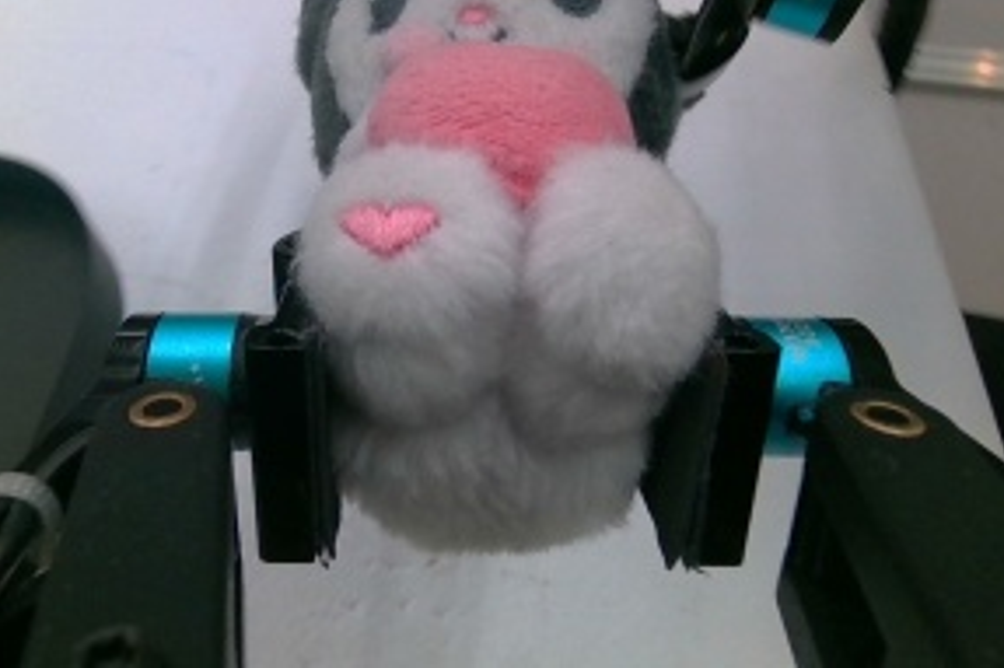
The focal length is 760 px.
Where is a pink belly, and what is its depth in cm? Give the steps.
Position in the image: (508, 99)
Edge pixels: (395, 70), (587, 146)
Size in pixels = √((587 − 395)² + (146 − 70)²) = 206 px
Actual size ≈ 2.4 cm
Distance from the camera = focal length × actual size ÷ size in pixels = 760 × 2.4 ÷ 206 = 8.9 cm
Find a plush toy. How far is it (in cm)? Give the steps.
Position in the image: (508, 260)
Edge pixels: (301, 231), (703, 222)
Size in pixels = √((703 − 301)² + (231 − 222)²) = 402 px
Actual size ≈ 4.0 cm
Distance from the camera = focal length × actual size ÷ size in pixels = 760 × 4.0 ÷ 402 = 7.6 cm
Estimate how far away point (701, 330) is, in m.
0.071
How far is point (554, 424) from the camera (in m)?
0.073
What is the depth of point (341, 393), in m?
0.077
